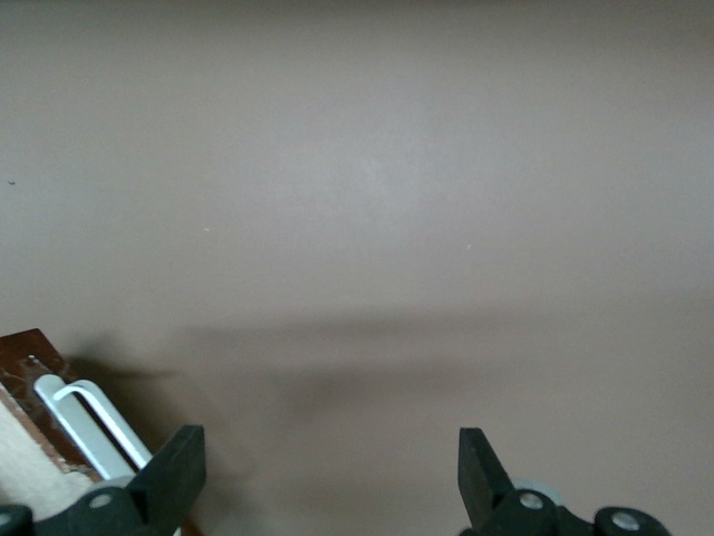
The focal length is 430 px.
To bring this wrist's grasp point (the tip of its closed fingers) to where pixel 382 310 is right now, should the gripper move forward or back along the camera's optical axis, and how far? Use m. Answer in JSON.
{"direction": "forward", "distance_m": 0.396}

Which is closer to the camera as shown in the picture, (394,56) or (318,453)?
(394,56)

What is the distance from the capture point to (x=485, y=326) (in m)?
0.557

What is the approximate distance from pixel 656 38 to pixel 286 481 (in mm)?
725

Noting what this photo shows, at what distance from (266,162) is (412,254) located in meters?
0.216

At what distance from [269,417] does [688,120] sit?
643 mm

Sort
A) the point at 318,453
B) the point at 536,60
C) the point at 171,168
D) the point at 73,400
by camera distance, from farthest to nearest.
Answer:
the point at 318,453, the point at 171,168, the point at 536,60, the point at 73,400

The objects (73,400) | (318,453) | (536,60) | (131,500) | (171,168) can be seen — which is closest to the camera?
(131,500)

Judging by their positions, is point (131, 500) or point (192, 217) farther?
point (192, 217)

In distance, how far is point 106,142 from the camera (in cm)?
54.4

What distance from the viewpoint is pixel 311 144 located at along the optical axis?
1.753 feet

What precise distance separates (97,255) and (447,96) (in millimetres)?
490

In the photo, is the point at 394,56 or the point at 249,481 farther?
the point at 249,481

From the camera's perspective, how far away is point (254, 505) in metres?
0.604

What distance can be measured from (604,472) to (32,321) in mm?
795

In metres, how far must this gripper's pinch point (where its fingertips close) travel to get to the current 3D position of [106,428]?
0.386

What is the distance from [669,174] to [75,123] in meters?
0.740

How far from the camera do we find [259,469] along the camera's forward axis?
1.958 ft

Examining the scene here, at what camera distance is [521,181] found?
0.531 m

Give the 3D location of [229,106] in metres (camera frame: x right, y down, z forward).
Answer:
(-0.162, -0.207, 0.532)

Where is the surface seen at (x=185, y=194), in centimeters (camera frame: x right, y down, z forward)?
(-22.2, -10.1, 54.9)

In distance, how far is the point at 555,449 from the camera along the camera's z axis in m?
0.576

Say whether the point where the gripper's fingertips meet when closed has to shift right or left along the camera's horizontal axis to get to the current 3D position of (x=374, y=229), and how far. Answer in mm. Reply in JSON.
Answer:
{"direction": "right", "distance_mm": 30}

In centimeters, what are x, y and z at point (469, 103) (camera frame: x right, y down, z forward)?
(13.1, -20.6, 52.0)

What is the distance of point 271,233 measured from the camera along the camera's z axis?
21.71 inches

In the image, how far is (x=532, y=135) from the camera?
52.3cm

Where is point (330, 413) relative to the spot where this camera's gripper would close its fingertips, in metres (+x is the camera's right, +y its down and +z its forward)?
(-0.028, 0.135, 0.418)
